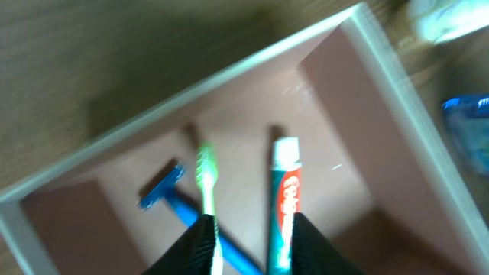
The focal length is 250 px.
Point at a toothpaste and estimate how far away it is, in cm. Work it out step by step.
Location: (286, 166)
Opposite edges: (272, 205), (298, 207)
Apparent span = sqrt((298 - 272)^2 + (207 - 205)^2) = 26 px
True span ≈ 2.0 cm
Depth = focal length * true span / apparent span = 250 * 2.0 / 26 = 19.2 cm
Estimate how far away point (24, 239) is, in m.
0.10
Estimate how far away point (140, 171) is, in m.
0.19
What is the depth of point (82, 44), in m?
0.19
